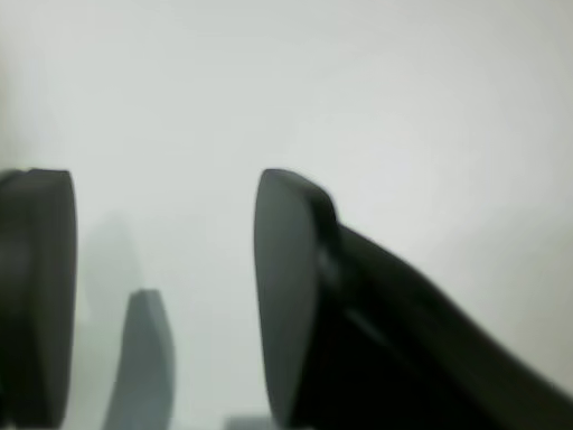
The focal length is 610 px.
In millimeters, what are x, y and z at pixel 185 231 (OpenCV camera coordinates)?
(-32, 5, 188)

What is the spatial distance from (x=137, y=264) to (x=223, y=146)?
0.150ft

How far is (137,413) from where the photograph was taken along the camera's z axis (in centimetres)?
18.2

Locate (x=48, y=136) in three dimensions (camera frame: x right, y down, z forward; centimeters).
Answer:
(-7.9, -2.6, 19.6)

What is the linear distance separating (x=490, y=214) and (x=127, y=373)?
0.382 ft

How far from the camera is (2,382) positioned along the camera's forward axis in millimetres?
83

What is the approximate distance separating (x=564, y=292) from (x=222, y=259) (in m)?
0.094

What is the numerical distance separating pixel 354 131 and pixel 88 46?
9.1 cm

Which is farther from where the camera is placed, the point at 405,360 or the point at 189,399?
the point at 189,399

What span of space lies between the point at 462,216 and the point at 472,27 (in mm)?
55

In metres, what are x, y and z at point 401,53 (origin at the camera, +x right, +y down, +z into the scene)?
(0.032, -0.047, 0.190)

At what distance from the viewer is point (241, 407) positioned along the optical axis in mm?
180

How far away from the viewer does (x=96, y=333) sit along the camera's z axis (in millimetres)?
186

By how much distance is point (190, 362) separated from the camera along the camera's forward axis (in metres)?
0.183

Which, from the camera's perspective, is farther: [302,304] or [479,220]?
[479,220]

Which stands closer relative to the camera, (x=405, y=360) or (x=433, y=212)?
(x=405, y=360)

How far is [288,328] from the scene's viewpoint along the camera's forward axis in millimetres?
96

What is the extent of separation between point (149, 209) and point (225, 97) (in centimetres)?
4.2

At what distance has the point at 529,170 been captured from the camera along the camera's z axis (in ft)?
0.598

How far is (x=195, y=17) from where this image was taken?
0.647 feet

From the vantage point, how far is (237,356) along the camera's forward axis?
18.2 centimetres
